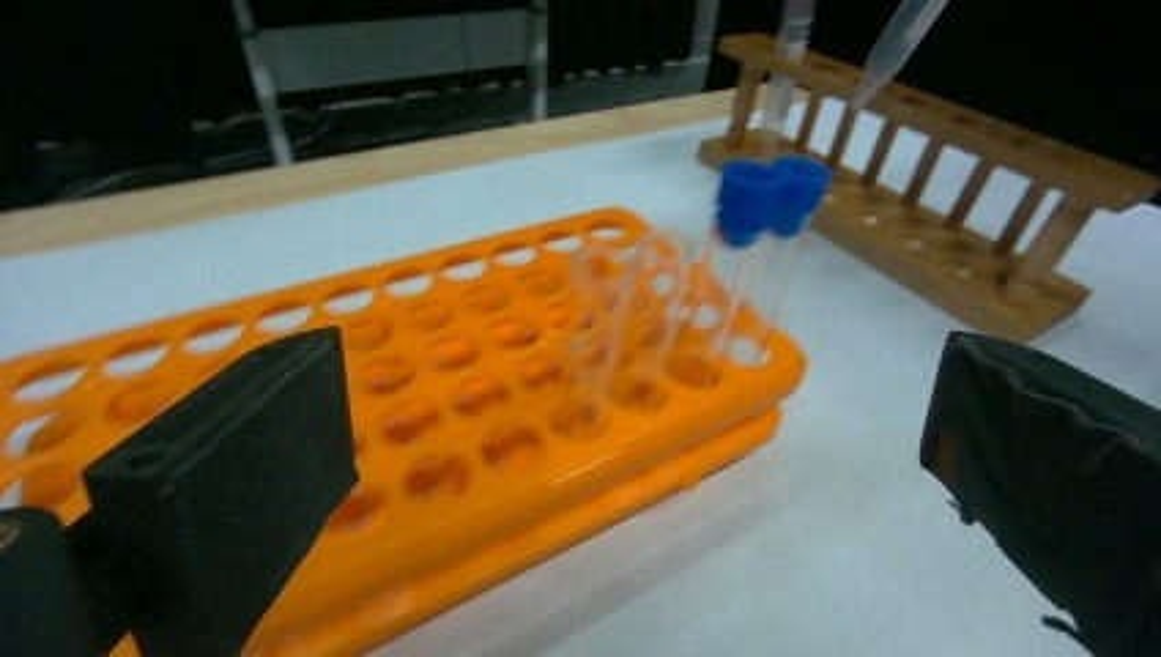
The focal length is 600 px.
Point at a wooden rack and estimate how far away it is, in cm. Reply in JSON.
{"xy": [998, 286], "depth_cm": 30.9}
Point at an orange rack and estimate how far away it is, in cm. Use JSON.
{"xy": [486, 491], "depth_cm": 15.9}
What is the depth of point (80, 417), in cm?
17.0
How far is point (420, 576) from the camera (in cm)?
15.7
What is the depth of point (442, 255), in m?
0.240
